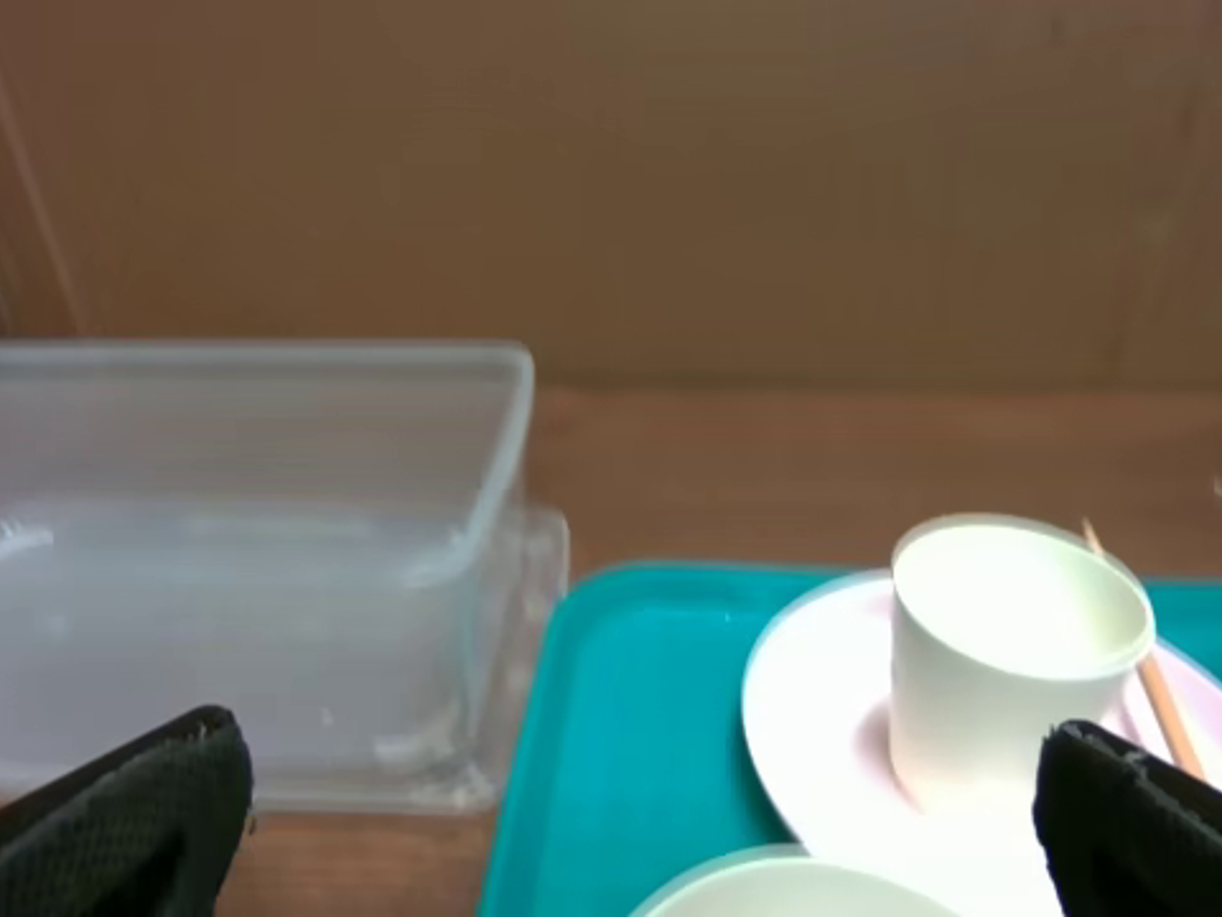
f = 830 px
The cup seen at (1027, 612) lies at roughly 28 cm from the camera.
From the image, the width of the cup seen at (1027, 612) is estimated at 7 cm.
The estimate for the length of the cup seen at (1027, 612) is 10 cm.
